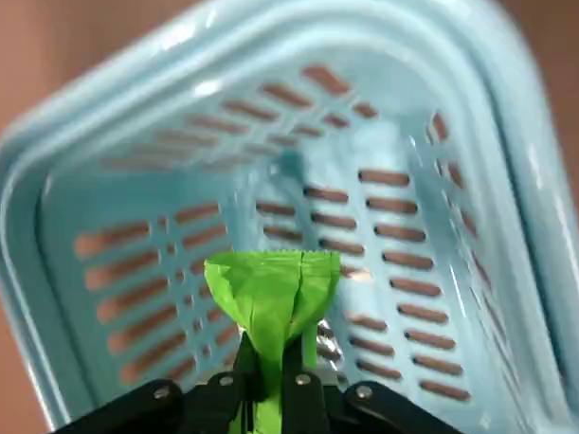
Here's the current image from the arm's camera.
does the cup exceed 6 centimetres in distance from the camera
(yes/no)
The camera can't see the cup from here.

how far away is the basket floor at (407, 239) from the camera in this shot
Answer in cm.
27 centimetres

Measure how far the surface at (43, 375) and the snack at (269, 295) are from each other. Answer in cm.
12 centimetres

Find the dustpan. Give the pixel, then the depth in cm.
I can't find the dustpan in this picture.

